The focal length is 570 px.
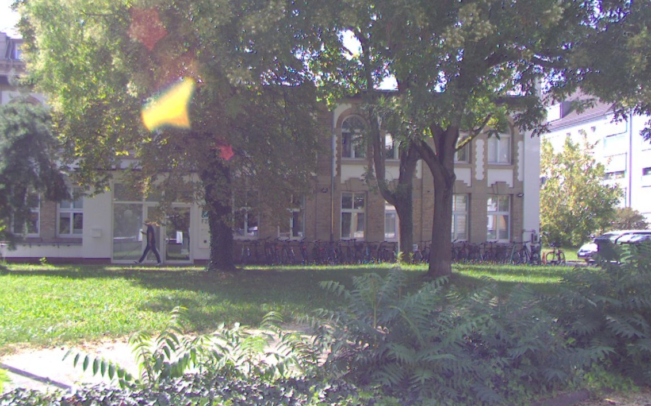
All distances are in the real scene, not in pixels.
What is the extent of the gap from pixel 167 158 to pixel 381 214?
14524 millimetres

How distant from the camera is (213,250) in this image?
1786cm

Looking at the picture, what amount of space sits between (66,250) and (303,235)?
403 inches

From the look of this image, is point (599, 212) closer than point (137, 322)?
No

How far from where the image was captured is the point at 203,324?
7691 mm

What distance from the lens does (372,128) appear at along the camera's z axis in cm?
1268

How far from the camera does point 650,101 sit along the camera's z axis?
6420 mm

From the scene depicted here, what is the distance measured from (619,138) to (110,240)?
1882 inches

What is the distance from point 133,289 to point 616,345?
8229 millimetres

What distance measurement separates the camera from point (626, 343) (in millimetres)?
5478

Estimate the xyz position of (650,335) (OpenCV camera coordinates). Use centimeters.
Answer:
(310, 123, 568)

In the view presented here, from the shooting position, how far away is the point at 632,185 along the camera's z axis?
174 ft

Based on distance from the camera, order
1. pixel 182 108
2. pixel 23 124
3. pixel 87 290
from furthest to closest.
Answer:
pixel 23 124 → pixel 87 290 → pixel 182 108

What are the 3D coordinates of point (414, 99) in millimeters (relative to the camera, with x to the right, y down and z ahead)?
(969, -1094, 6449)

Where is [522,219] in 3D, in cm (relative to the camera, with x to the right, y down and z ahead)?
(934, 76, 2796)

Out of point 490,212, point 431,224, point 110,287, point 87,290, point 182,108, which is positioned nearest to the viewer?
point 182,108

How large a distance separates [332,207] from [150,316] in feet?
60.8

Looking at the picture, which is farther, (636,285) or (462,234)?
(462,234)

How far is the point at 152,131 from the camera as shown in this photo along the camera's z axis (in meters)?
12.0

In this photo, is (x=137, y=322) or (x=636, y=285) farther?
(x=137, y=322)

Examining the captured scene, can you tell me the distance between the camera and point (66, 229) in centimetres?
2419

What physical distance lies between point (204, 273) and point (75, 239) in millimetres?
10747

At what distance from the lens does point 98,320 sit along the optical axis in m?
7.66
